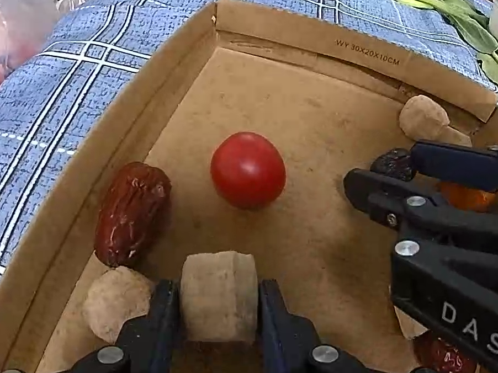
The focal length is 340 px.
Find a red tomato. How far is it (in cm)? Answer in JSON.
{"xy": [248, 170], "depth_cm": 13.3}
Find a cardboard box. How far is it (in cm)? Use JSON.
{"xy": [330, 38], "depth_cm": 18.4}
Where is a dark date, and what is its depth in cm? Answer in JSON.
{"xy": [392, 163], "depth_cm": 15.0}
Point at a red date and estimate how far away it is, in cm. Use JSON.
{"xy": [133, 212], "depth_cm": 12.5}
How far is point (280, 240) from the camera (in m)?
0.144
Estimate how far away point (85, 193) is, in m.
0.129
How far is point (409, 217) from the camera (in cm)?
9.5
